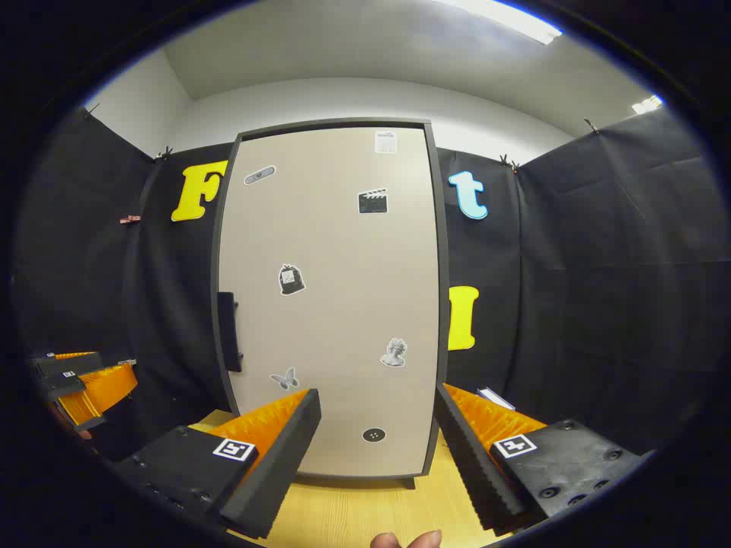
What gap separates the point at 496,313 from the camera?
1.015 meters

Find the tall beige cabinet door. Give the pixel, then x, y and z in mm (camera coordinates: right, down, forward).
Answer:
(333, 304), at (-44, 47, 327)

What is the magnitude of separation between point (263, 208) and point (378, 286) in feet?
0.715

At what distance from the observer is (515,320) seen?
3.333 feet

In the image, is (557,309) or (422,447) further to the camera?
(557,309)

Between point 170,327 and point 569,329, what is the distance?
5.050 ft

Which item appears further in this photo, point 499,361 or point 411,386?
point 499,361

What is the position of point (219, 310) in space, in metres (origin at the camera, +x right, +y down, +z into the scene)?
(-0.216, 0.059, 0.312)

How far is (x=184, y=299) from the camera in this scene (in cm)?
75.3

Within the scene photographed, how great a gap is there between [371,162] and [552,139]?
2.349 meters

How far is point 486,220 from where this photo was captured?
1044 mm

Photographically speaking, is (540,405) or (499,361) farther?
(499,361)

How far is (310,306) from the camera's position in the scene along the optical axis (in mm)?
327

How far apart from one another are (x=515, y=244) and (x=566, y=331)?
1.798 ft

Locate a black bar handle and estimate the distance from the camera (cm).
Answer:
[228,331], 31.0 cm

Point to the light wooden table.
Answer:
[340,517]

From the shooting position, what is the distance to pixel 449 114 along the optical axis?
4.158 feet

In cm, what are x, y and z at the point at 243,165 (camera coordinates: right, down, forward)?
(-20.7, -20.9, 33.9)

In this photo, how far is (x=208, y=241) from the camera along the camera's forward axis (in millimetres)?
800

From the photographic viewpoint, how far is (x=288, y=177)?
33.8 cm
